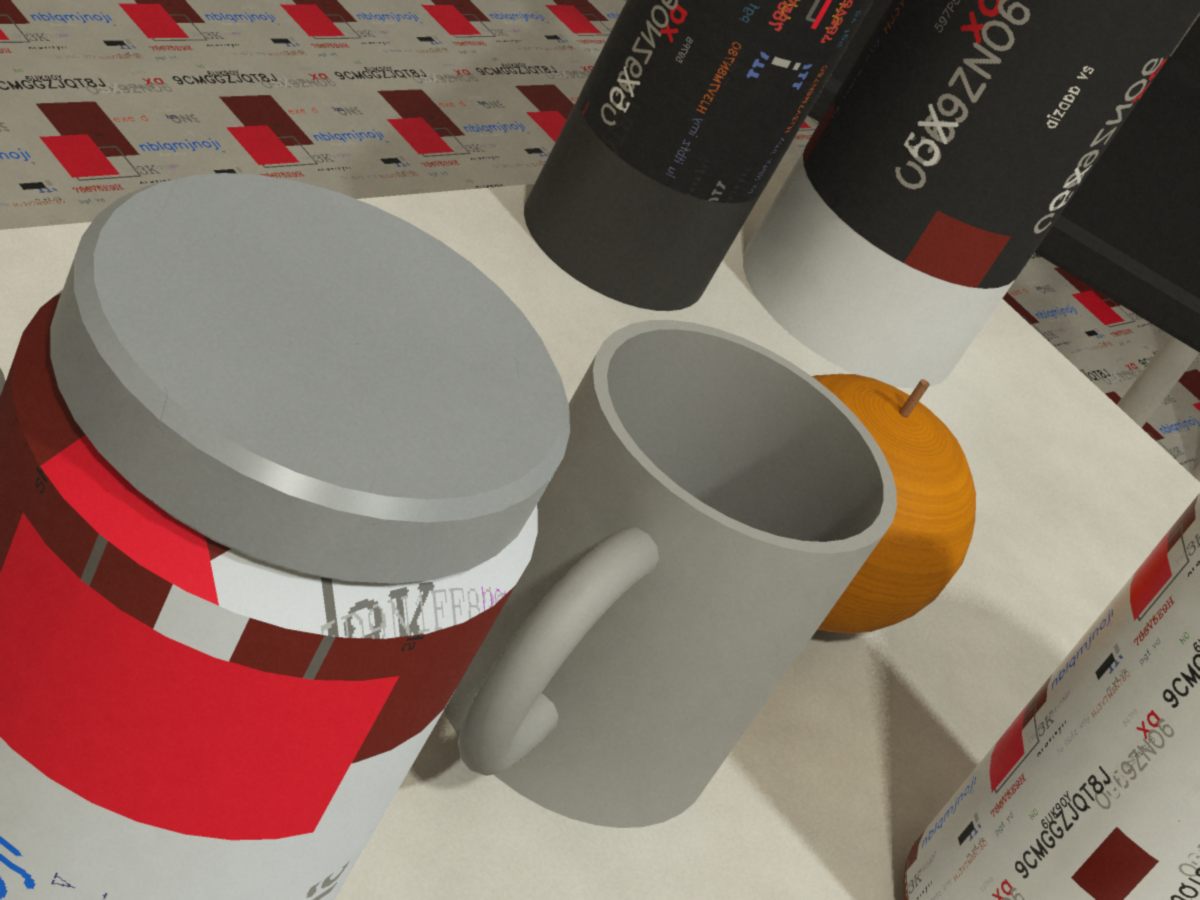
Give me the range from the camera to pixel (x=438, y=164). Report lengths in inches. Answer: About 75.9 inches from the camera.
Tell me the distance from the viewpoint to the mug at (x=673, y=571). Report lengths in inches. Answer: 15.1 inches from the camera.
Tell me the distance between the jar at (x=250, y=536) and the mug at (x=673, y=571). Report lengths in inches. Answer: Around 5.8 inches, point to point.
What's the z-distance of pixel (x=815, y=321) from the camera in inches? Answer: I'd estimate 24.1 inches.
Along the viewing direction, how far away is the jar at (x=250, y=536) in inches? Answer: 9.8 inches from the camera.
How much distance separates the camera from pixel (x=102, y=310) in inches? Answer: 9.9 inches from the camera.
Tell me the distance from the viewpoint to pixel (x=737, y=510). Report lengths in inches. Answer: Maybe 17.7 inches.
